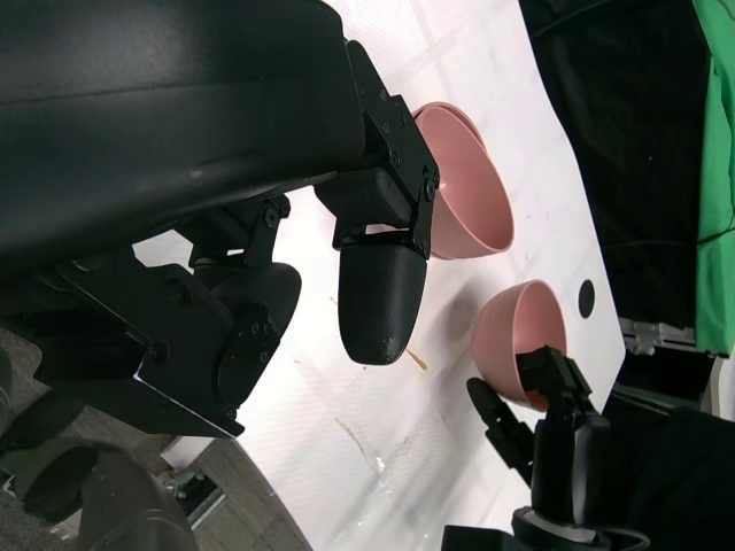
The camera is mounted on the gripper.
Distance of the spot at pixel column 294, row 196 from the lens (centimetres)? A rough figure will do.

Roughly 32 centimetres

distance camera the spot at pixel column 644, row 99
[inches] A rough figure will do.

Roughly 31 inches

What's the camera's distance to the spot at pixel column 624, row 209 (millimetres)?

Roughly 949 millimetres

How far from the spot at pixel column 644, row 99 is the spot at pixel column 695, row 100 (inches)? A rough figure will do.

Roughly 3 inches

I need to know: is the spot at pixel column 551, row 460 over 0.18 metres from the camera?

Yes

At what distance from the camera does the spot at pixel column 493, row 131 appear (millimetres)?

Roughly 492 millimetres

